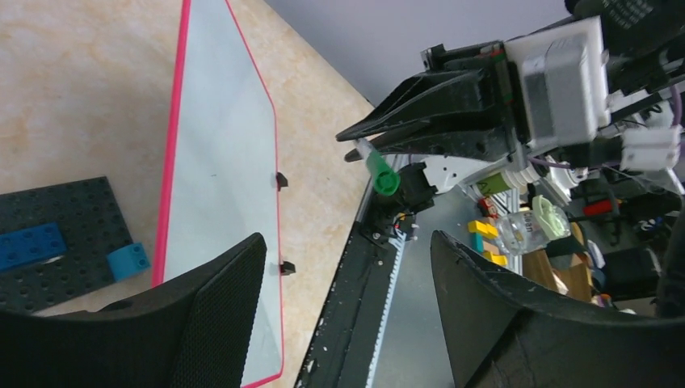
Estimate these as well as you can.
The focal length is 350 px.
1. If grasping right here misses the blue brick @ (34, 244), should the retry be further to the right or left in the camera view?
left
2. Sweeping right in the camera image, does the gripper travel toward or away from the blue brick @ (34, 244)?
away from
